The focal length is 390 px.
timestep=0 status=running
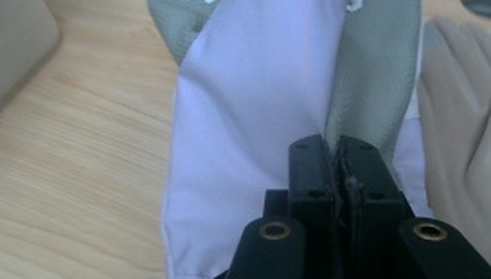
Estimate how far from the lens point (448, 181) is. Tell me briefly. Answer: The camera is 7.7 inches from point (448, 181).
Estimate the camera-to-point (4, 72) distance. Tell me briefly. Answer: It's about 11.0 inches away.
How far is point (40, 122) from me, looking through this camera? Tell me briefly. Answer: The camera is 10.8 inches from point (40, 122).
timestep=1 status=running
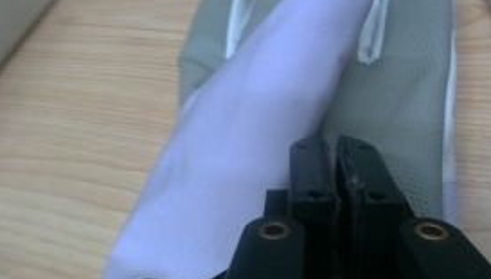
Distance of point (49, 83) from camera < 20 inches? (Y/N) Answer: Y
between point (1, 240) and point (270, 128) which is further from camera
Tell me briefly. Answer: Point (1, 240) sits farther back.
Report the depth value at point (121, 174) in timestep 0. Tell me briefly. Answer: 9.4 inches.
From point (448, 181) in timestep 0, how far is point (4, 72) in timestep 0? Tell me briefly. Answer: I get 11.3 inches.
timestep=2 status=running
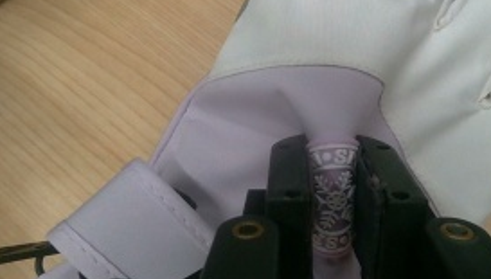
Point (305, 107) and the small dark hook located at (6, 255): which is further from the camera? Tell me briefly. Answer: The more distant is the small dark hook located at (6, 255).
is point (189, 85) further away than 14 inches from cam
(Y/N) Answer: N
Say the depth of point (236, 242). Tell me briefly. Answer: That's 2.7 inches.
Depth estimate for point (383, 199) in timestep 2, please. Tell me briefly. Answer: 2.9 inches or so.
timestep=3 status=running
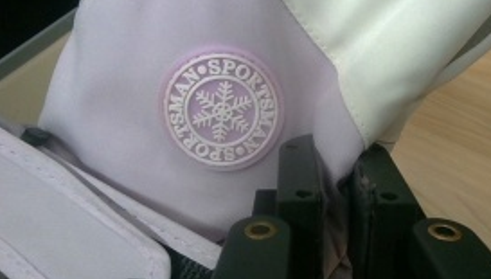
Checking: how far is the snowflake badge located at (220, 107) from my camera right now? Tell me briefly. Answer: Depth: 3.7 inches.
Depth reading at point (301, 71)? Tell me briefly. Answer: I'd say 3.7 inches.
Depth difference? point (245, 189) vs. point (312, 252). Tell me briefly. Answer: Point (245, 189) is farther by 0.9 inches.
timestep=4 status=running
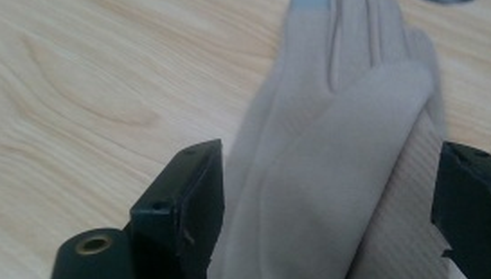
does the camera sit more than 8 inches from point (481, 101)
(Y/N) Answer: N
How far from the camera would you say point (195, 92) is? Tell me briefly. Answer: 7.3 inches, roughly.
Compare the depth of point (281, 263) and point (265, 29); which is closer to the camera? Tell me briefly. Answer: It's point (281, 263).
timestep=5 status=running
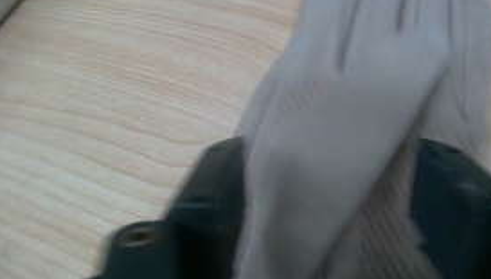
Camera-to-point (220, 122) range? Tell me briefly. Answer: Roughly 6.3 inches from the viewpoint.
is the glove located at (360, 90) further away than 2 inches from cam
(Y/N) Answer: Y
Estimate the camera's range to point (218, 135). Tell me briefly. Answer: I'd estimate 6.2 inches.
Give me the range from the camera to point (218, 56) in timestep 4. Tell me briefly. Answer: 7.7 inches.
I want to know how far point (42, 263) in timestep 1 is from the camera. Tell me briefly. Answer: Depth: 6.6 inches.
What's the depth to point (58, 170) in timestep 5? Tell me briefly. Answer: I'd estimate 6.9 inches.
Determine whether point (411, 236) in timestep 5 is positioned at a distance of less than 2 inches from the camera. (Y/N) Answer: N
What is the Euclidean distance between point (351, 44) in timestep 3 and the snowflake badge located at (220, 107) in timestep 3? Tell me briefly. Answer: Somewhere around 1.4 inches.
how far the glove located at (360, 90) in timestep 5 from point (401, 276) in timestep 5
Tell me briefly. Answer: It comes to 1.8 inches.
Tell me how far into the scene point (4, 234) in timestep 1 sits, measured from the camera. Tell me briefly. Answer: Looks like 7.3 inches.
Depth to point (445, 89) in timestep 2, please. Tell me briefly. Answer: The camera is 4.4 inches from point (445, 89) in timestep 2.
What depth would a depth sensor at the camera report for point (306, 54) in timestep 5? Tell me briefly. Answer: Estimated at 5.1 inches.
